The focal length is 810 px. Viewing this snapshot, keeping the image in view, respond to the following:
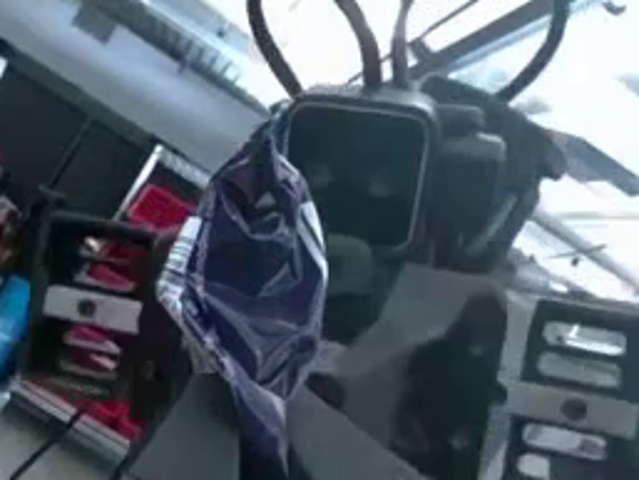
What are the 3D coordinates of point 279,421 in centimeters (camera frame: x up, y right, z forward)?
(-2.0, -0.5, 8.8)

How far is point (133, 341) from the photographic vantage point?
0.237 metres

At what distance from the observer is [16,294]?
4.158m

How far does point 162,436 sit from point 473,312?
14.6 centimetres

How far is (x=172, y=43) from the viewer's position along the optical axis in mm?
4774

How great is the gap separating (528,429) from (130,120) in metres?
4.710

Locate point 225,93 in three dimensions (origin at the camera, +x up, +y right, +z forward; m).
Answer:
(0.890, -0.592, 4.926)

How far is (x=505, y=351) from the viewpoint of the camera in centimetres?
23.6

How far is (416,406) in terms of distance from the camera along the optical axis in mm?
211

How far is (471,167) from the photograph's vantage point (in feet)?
0.846

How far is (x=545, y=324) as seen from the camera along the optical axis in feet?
0.775

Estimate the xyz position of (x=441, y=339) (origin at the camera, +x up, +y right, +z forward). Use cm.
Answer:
(-2.6, 3.0, 21.2)

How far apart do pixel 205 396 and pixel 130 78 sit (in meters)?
4.887

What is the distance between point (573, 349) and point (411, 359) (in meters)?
0.058

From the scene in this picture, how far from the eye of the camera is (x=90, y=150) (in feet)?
14.998

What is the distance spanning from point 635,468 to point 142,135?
183.34 inches

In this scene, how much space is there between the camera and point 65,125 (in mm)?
4550
